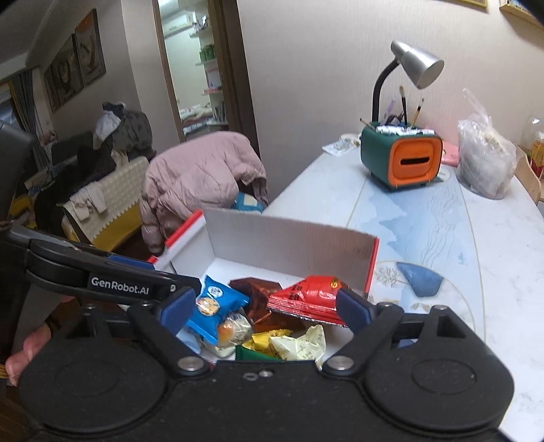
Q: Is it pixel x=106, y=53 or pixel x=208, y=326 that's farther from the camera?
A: pixel x=106, y=53
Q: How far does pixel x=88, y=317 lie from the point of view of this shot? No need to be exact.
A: roughly 0.07 metres
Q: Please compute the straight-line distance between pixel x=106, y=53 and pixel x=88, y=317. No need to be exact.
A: roughly 2.35 metres
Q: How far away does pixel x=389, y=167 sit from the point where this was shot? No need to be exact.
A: roughly 0.52 metres
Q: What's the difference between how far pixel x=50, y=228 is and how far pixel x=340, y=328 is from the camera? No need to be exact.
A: roughly 1.22 metres
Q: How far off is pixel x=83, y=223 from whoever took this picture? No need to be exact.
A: roughly 1.29 metres
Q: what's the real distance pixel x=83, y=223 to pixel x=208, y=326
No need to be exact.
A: roughly 1.49 metres
